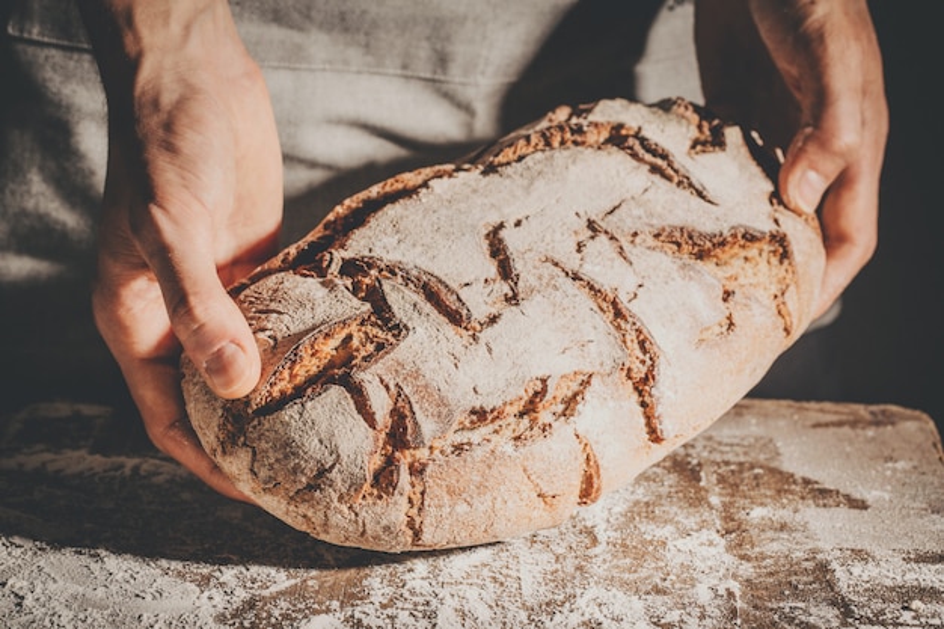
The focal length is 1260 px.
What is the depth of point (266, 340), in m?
0.55
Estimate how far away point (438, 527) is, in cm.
54.9
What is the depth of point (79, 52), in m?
0.70
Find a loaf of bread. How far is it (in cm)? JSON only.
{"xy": [513, 331], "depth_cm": 55.8}
